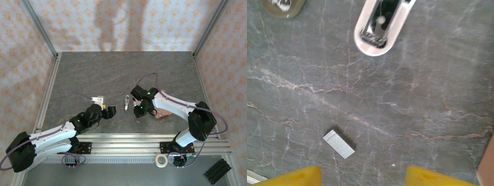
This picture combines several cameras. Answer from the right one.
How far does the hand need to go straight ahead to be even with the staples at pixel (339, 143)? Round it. Estimated 6 centimetres.
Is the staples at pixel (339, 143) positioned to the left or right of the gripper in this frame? Left for the staples at pixel (339, 143).
